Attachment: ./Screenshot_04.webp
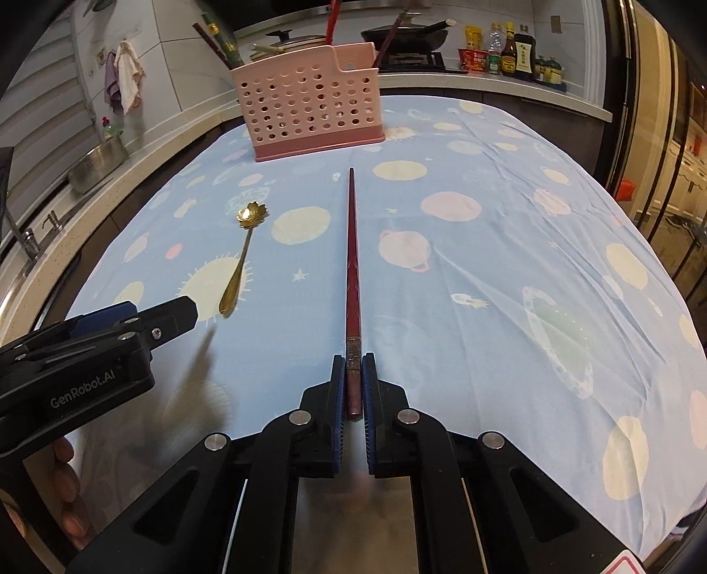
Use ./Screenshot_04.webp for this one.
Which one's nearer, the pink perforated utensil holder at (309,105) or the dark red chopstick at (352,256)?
Of the dark red chopstick at (352,256) and the pink perforated utensil holder at (309,105), the one nearer the lens is the dark red chopstick.
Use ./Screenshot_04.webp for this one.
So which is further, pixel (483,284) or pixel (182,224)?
Between pixel (483,284) and pixel (182,224), the object deeper in the scene is pixel (182,224).
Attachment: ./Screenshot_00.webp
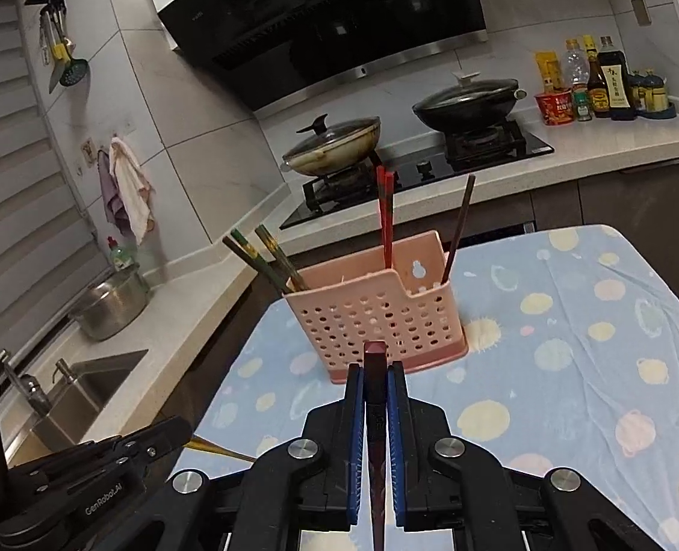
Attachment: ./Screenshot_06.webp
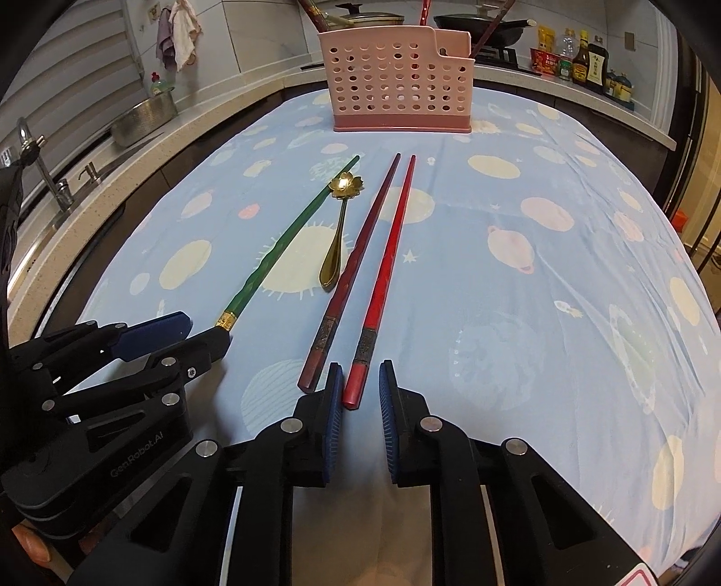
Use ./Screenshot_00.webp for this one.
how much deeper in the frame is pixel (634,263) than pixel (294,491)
The range offset of pixel (634,263) beyond pixel (294,491) is 0.353 m.
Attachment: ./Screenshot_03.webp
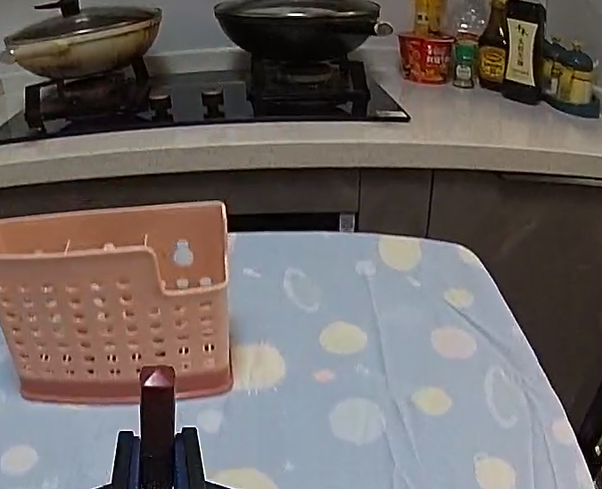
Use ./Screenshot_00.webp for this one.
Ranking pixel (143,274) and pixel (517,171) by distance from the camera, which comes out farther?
Between pixel (143,274) and pixel (517,171), the object deeper in the scene is pixel (143,274).
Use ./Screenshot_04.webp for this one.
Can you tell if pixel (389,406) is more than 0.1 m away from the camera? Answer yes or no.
No
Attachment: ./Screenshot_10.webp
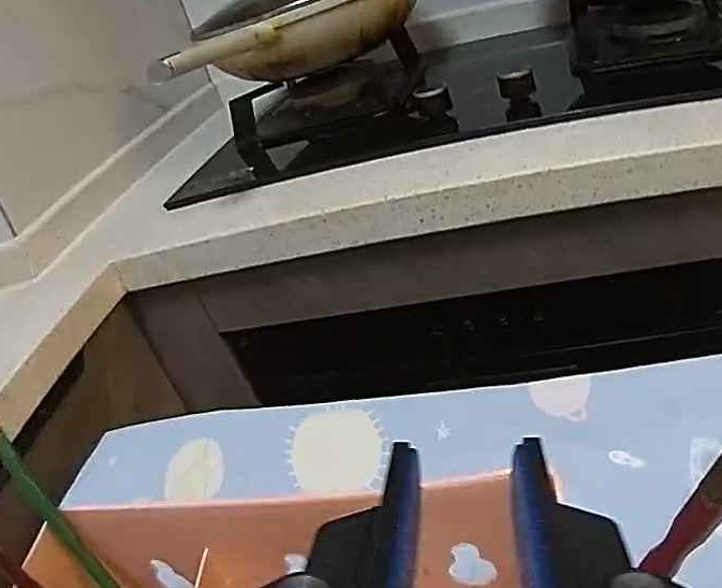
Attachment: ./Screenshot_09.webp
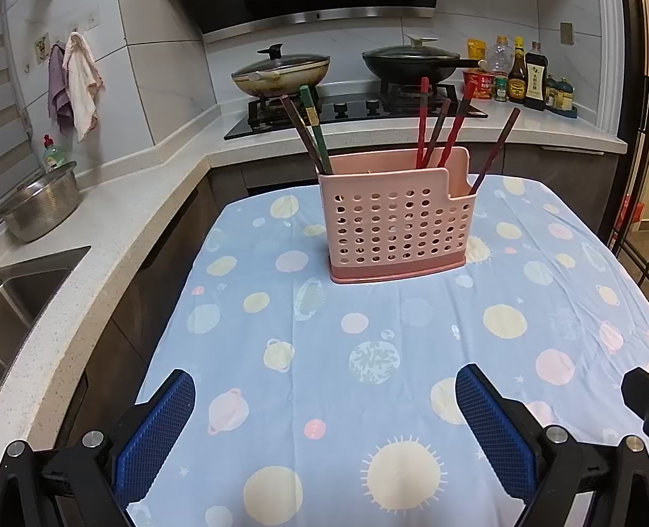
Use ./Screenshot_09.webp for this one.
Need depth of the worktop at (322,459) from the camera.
Measured from the camera, the worktop at (322,459) is 0.238 m away.
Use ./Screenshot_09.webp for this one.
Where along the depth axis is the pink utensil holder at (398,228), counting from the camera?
From the lens, the pink utensil holder at (398,228) is about 0.359 m away.
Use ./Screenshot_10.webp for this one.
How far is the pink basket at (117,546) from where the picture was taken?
Seen from the camera, the pink basket at (117,546) lies at a depth of 0.229 m.
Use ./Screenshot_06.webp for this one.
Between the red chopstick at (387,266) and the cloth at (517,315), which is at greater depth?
Looking at the red chopstick at (387,266) and the cloth at (517,315), the one further back is the red chopstick.
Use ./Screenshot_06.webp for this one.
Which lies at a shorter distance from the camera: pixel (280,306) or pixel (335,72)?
Comparing how far pixel (280,306) and pixel (335,72) are from the camera, the nearer is pixel (280,306).
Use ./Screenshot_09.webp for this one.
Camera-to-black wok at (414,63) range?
The z-distance from the camera to the black wok at (414,63) is 0.786 m.
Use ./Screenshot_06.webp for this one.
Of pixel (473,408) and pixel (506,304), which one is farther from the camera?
For pixel (506,304) versus pixel (473,408), the deeper object is pixel (506,304).
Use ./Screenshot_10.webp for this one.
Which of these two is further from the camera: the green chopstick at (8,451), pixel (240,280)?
Out of the green chopstick at (8,451) and pixel (240,280), the one further from the camera is pixel (240,280).
